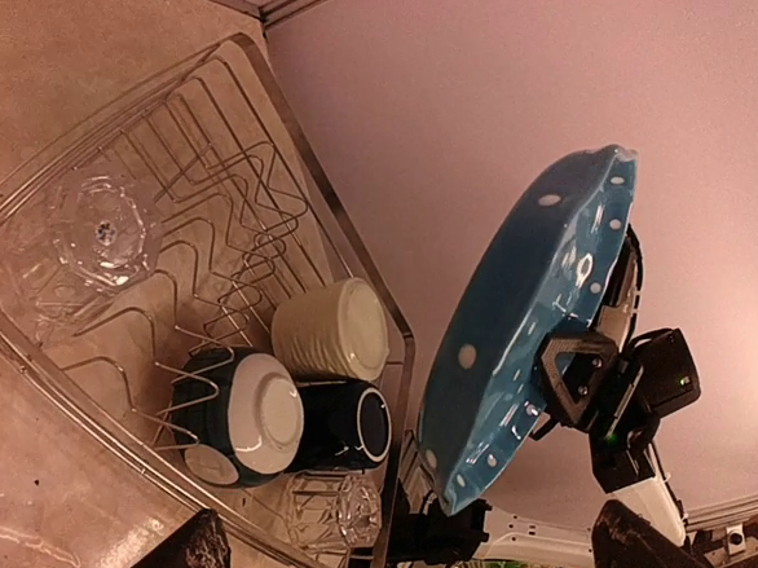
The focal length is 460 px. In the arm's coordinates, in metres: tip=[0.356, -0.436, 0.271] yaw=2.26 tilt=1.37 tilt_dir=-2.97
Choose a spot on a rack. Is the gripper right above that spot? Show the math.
Rack: pixel (260, 232)
Where the gripper would land: (3, 493)
Gap right in the picture ≈ 0.171 m
Gap up in the picture ≈ 0.318 m
Picture right, in the arm's axes = (cos(yaw), sin(yaw)) = (cos(2.26), sin(2.26)) = (-0.636, 0.772)
Picture up, in the arm's axes = (-sin(yaw), cos(yaw)) = (-0.772, -0.636)
Move = gap right × picture right + gap up × picture up = 0.171 × (-0.636, 0.772) + 0.318 × (-0.772, -0.636) = (-0.354, -0.070) m
Target = tip + move = (0.356, -0.436) + (-0.354, -0.070) = (0.002, -0.506) m
Distance to move = √((-0.354)² + (-0.070)²) = 0.361 m
Lined up (within 0.02 m)? 0.361 ≥ 0.02, so no
